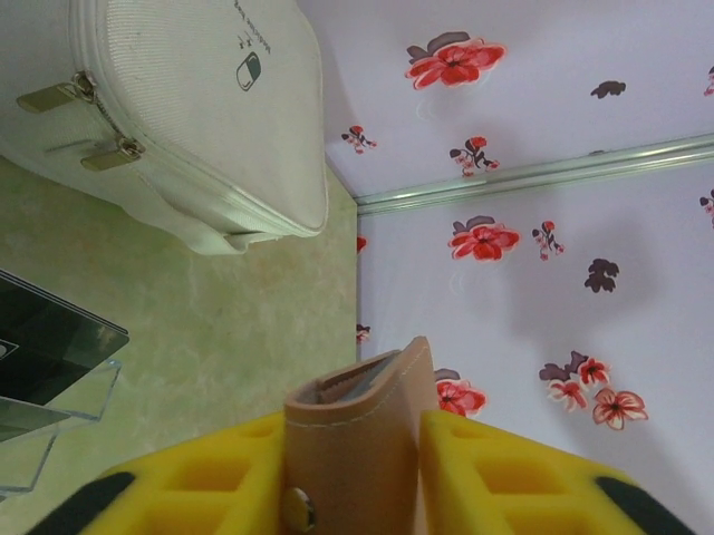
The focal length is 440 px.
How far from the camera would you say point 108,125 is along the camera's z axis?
0.203 metres

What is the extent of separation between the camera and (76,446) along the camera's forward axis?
0.833 feet

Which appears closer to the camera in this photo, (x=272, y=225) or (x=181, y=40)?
(x=181, y=40)

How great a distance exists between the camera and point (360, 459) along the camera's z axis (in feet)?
0.224

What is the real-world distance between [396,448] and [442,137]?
2.166 ft

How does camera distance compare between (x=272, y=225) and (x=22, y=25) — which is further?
(x=272, y=225)

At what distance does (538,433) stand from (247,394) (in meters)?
0.451

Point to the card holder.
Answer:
(363, 390)

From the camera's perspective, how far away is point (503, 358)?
2.271 feet

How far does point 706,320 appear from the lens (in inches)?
24.20

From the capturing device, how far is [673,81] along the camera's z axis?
572 millimetres

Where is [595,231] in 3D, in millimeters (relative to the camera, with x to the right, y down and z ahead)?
(386, -58, 707)

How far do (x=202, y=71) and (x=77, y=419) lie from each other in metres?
0.201

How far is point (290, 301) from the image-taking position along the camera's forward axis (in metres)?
0.526

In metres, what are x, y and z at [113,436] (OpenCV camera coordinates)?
(-0.156, 0.108, 0.277)

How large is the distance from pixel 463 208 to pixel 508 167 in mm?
103

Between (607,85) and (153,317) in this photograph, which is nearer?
(153,317)

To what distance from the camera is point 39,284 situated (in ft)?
0.803
